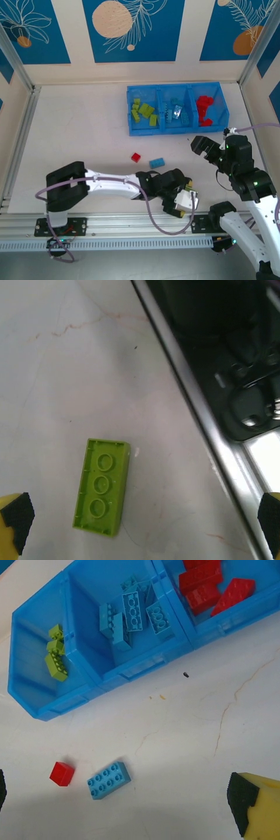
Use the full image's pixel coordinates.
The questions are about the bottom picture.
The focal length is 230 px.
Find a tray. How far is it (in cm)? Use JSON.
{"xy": [33, 700], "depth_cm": 43.2}
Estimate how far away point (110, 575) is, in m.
0.439
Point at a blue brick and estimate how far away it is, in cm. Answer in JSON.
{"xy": [109, 780], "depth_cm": 33.8}
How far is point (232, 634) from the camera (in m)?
0.329
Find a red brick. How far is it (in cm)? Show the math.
Location: (62, 773)
Endpoints: (52, 769), (71, 777)
Size in pixels = sqrt((71 - 52)**2 + (777 - 769)**2) = 21 px
True size ~ 3.7 cm
Depth = focal length * true size / size in pixels = 230 * 3.7 / 21 = 40.5 cm
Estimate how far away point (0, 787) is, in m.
0.092
